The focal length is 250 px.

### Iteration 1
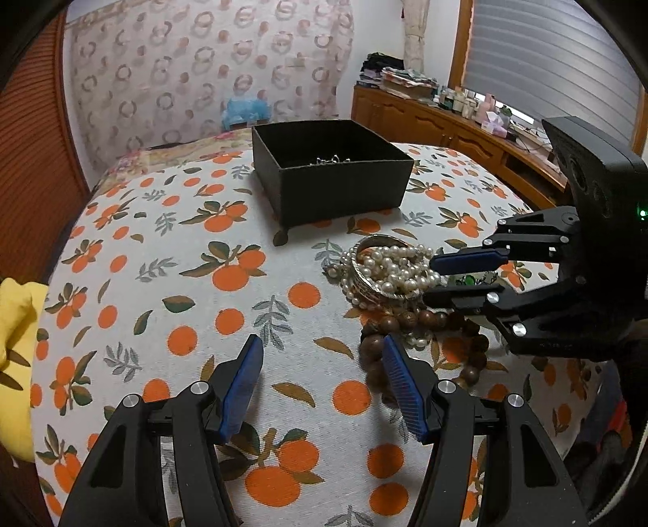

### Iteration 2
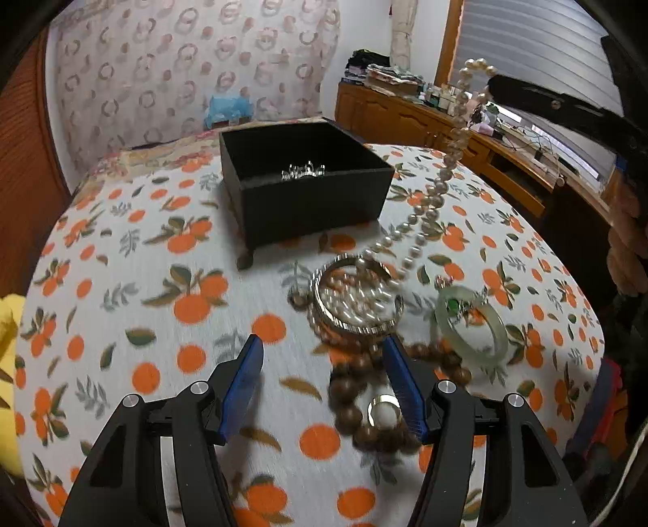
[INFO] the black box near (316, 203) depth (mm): 182
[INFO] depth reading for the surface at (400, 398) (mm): 90
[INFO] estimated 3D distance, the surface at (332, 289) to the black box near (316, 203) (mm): 66
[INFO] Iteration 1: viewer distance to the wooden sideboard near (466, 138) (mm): 1112
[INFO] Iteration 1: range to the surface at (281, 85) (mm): 1580
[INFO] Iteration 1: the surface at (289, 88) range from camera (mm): 1613
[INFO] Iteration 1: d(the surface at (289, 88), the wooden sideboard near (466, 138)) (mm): 1428
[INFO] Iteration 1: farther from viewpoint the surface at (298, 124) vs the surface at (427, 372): surface at (298, 124)
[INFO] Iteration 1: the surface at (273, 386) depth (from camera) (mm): 126
